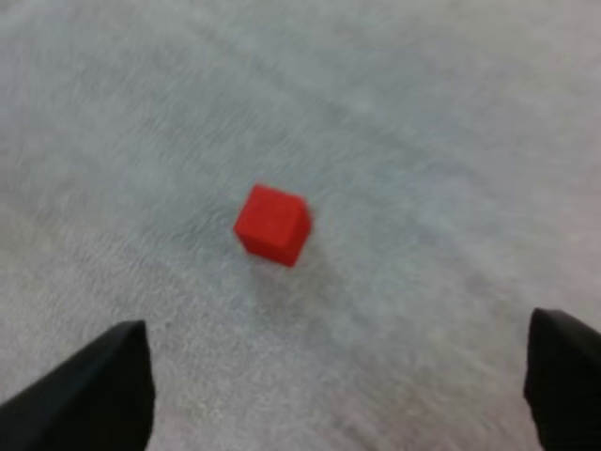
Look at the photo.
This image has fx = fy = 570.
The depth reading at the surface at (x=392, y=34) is 49.3cm.
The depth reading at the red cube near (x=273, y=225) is 38.4cm.
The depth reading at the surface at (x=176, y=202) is 44.7cm.
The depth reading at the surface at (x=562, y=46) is 46.5cm.
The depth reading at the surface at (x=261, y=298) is 40.4cm.
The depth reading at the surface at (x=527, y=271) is 38.9cm.
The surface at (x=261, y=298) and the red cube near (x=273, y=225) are 5.6cm apart.
